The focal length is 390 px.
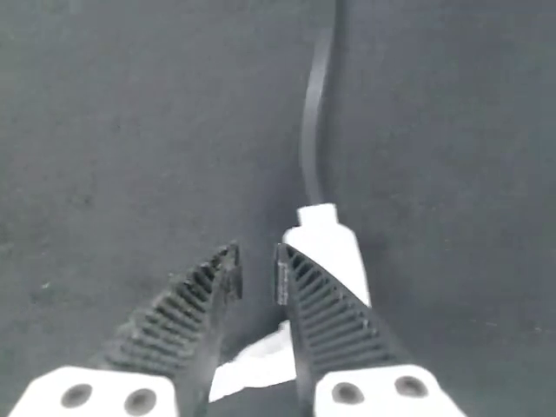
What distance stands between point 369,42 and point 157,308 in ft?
0.350

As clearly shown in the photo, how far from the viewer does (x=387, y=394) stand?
73 mm

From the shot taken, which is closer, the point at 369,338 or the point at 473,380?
the point at 369,338

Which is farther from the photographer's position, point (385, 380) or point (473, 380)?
point (473, 380)

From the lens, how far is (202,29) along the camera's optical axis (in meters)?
0.126

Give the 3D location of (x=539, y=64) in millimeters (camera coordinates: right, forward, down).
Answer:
(95, 140, -49)

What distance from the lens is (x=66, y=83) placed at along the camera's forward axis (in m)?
0.124

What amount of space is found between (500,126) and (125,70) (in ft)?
0.428

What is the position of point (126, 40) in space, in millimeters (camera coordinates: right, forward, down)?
(-46, 124, -51)

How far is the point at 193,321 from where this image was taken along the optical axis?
93mm

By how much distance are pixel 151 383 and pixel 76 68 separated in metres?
0.098

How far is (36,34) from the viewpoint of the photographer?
0.121m

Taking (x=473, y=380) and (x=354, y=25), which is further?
(x=473, y=380)

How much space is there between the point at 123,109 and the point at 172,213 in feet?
0.121

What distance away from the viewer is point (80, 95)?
12.5 centimetres

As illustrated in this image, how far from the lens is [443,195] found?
0.145 m

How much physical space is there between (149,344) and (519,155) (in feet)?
0.456

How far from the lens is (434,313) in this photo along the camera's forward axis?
0.151 metres

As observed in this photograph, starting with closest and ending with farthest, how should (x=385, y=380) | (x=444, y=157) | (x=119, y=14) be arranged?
(x=385, y=380)
(x=119, y=14)
(x=444, y=157)

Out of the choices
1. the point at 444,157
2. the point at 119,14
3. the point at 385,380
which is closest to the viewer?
the point at 385,380

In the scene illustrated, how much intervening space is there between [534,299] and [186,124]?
14.7cm

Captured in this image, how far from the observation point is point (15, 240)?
0.423 ft

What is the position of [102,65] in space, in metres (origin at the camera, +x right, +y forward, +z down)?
(-0.054, 0.124, -0.043)
